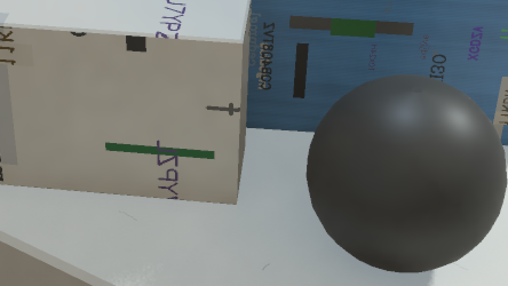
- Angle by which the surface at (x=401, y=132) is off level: 35 deg
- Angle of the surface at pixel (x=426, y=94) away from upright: 82 deg
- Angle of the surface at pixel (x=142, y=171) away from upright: 0 deg
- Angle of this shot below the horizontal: 36 deg
